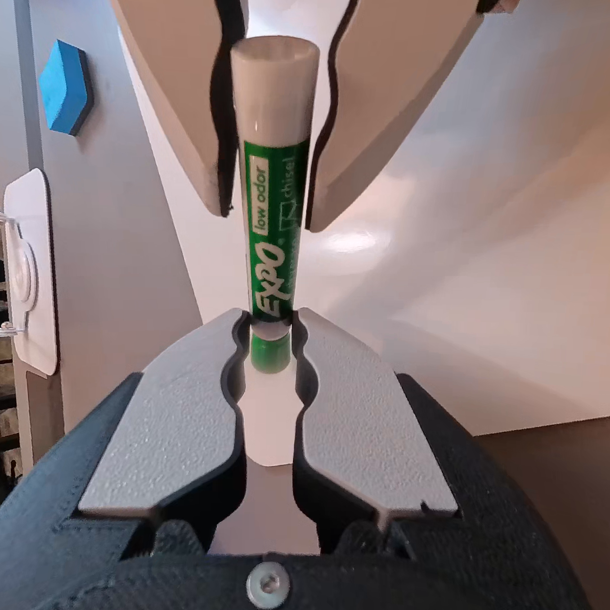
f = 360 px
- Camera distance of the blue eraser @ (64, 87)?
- 0.281 m
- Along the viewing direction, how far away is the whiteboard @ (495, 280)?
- 0.125 m
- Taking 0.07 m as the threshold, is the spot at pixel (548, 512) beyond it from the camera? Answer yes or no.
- Yes
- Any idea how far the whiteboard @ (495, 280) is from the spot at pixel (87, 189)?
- 0.324 m
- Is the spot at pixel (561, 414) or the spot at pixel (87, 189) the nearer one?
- The spot at pixel (561, 414)
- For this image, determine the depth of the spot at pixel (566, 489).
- 0.114 m
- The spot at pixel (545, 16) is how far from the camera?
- 0.119 m
